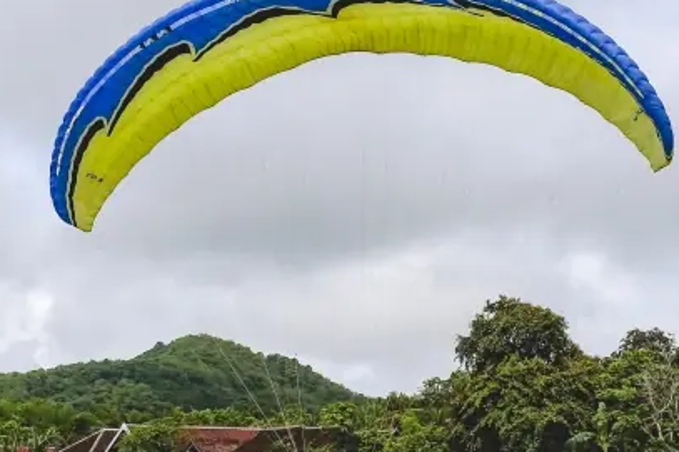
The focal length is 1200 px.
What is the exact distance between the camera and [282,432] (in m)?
71.9

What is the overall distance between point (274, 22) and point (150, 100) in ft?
4.70

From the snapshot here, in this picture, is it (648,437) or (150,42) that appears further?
(648,437)

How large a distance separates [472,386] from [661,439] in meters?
8.33

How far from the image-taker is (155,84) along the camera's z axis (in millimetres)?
11658

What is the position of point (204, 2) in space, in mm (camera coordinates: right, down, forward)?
(-1263, -2086, 11256)

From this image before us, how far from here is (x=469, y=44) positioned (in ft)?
37.9

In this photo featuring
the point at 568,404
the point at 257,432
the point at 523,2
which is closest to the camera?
the point at 523,2

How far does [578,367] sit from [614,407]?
2.42 metres

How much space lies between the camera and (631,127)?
37.3 feet

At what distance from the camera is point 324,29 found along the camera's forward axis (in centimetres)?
1158

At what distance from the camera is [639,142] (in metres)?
11.4

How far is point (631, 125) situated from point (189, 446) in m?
66.4

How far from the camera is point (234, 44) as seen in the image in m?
11.6

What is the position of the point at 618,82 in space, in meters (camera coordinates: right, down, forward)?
(2.51, -1.29, 10.99)

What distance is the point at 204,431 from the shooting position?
78.5 m

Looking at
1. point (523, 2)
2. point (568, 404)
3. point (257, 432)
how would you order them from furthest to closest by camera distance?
point (257, 432) > point (568, 404) > point (523, 2)

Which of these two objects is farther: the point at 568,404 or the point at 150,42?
the point at 568,404

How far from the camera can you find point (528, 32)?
11193 millimetres

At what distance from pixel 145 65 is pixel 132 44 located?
24 cm

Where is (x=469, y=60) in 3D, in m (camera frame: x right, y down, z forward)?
(1.27, -1.61, 11.85)

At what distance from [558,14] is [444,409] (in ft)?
159

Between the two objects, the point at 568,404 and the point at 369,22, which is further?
the point at 568,404
